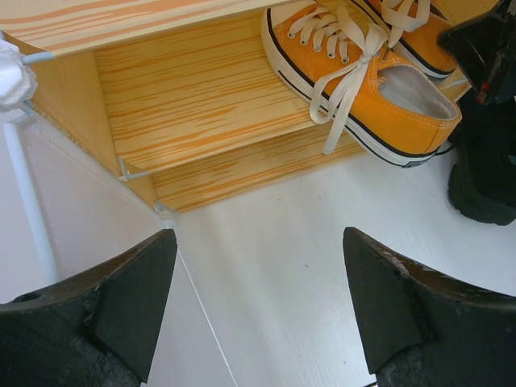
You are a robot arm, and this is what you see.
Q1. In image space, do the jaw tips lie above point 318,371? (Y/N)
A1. Y

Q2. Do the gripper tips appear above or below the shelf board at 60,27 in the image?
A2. below

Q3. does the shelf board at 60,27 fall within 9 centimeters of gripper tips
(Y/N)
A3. N

